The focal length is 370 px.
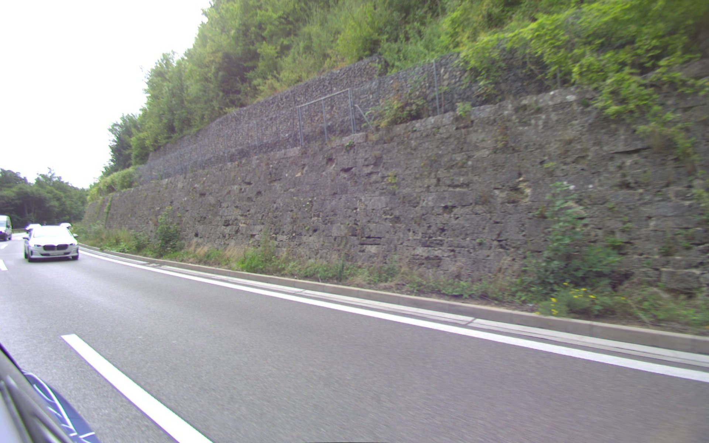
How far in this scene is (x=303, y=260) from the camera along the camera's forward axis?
398 inches

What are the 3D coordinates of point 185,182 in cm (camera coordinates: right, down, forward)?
(-779, -173, 1752)

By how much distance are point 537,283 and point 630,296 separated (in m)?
1.23

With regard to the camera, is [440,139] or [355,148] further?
[355,148]

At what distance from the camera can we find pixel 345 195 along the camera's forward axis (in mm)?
9757

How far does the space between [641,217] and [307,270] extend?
22.5 feet

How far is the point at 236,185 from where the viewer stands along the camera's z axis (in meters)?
13.8

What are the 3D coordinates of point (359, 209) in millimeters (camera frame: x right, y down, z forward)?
(276, -272, 9332)

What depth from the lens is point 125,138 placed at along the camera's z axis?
33921 mm

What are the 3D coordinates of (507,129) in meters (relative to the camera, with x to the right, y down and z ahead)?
(3.13, -1.74, 7.27)

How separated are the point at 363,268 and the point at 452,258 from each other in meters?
2.25

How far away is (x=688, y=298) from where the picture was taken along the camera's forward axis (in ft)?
16.3

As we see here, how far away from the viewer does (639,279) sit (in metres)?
5.33

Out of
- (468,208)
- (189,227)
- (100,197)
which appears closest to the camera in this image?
(468,208)

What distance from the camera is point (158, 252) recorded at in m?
16.0

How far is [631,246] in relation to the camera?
5.54 metres

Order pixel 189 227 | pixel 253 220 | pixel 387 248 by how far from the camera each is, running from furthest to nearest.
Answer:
pixel 189 227
pixel 253 220
pixel 387 248

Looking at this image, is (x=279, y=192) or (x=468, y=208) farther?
(x=279, y=192)

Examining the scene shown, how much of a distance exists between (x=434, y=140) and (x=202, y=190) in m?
11.1

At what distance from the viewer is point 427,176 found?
8.17 meters

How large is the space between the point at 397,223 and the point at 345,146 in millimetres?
3030

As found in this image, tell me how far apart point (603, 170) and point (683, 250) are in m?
1.57

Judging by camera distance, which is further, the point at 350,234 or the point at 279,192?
the point at 279,192
